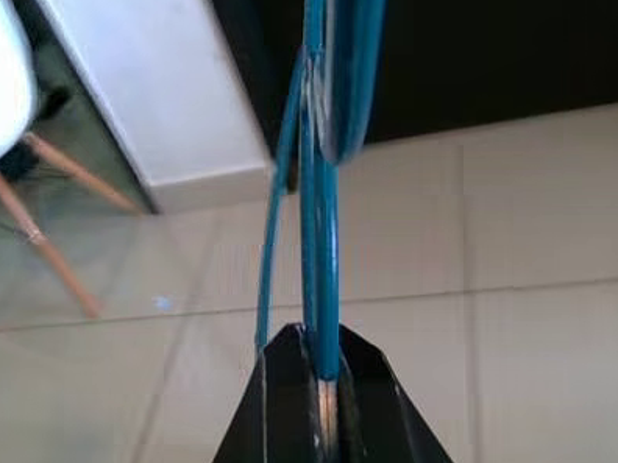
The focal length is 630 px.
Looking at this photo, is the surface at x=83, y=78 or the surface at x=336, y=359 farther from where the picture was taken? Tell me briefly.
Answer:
I'd go with the surface at x=83, y=78.
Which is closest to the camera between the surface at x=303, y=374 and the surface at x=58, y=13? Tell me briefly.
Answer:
The surface at x=303, y=374, I think.
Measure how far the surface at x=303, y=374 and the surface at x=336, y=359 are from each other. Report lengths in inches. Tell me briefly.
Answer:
The distance is about 0.2 in.
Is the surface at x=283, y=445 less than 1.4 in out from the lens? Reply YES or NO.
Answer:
NO
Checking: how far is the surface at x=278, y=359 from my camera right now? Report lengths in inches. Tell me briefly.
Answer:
Approximately 3.3 in.
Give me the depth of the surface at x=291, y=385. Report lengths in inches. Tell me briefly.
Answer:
Around 3.1 in.
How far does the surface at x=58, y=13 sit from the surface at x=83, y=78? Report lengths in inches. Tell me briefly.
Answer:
Roughly 5.6 in.
